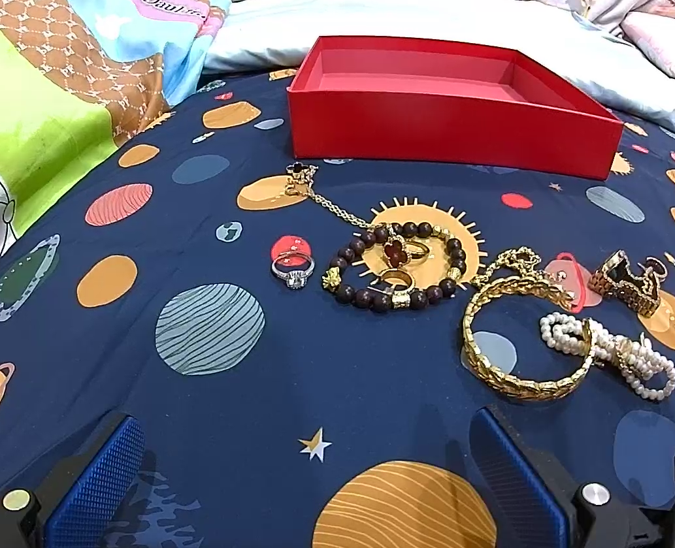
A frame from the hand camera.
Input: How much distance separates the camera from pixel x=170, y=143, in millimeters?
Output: About 312 millimeters
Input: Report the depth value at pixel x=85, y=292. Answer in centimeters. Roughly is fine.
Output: About 18 centimeters
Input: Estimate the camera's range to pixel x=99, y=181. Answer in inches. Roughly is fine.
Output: About 11 inches
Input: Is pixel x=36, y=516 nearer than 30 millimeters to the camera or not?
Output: No
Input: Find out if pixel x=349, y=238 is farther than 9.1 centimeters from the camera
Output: Yes
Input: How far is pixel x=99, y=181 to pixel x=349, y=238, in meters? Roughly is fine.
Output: About 0.21 meters
